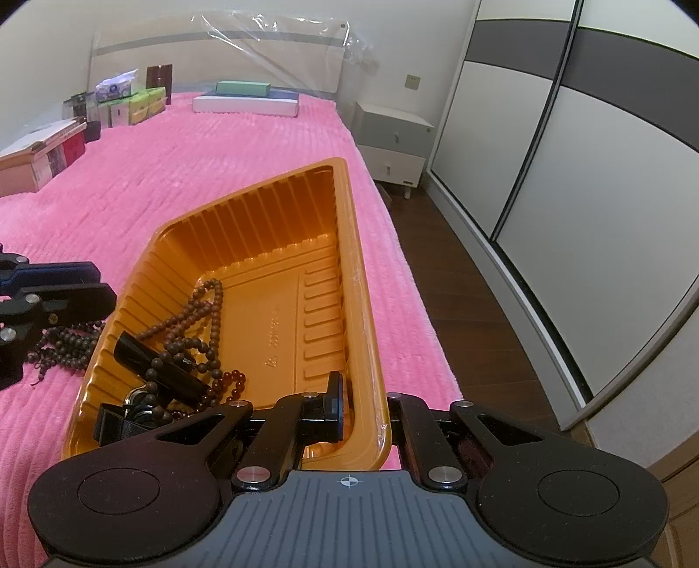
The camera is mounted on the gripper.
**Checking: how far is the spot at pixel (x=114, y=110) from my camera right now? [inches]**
25.7 in or so.

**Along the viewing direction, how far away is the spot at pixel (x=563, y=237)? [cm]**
Looks like 96.4 cm.

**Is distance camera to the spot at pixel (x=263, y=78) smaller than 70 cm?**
No

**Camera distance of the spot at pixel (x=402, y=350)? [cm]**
Somewhere near 29.6 cm.

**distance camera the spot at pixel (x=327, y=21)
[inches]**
Around 50.0 in.

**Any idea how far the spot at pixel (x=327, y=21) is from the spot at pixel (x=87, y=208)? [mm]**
It's about 1656 mm.

